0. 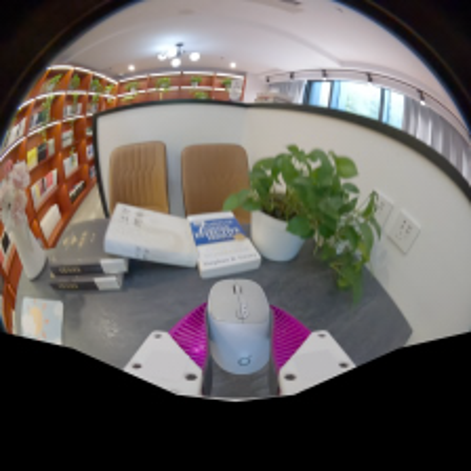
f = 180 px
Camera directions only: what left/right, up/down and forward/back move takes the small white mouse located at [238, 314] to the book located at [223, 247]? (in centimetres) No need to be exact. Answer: 3 to the left, then 3 up, then 32 forward
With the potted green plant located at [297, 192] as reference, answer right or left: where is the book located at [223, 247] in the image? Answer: left
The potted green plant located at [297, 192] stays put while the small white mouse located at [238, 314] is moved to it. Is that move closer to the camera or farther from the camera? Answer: farther
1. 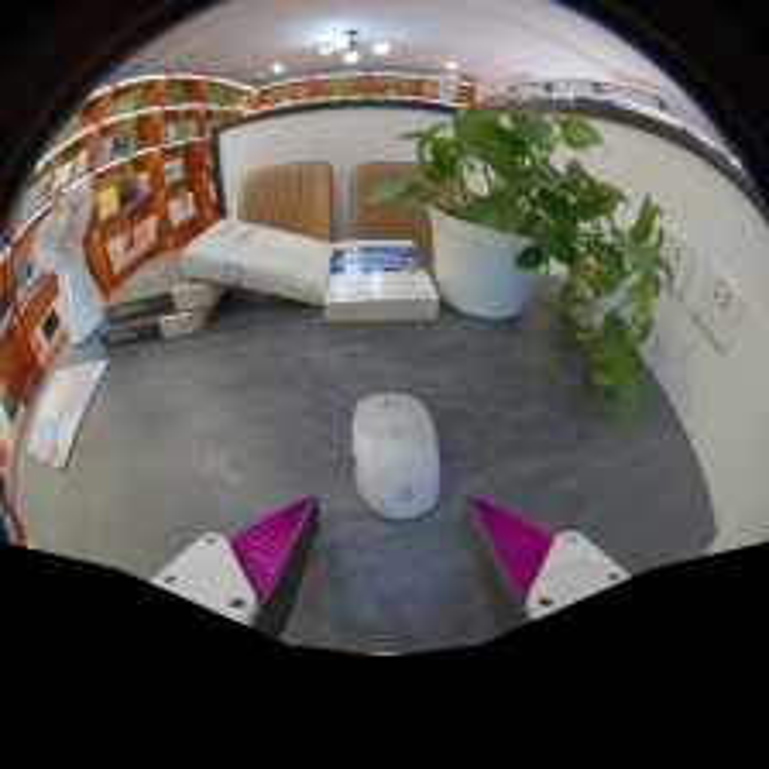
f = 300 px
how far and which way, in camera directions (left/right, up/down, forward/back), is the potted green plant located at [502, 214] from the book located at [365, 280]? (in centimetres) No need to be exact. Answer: 13 to the right, then 1 up, then 17 back
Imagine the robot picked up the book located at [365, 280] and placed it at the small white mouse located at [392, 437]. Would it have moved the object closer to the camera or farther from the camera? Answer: closer
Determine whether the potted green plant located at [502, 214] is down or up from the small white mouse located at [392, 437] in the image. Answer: up
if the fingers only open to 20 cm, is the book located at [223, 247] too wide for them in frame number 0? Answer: No.
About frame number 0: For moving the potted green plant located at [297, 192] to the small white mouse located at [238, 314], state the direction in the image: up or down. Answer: down
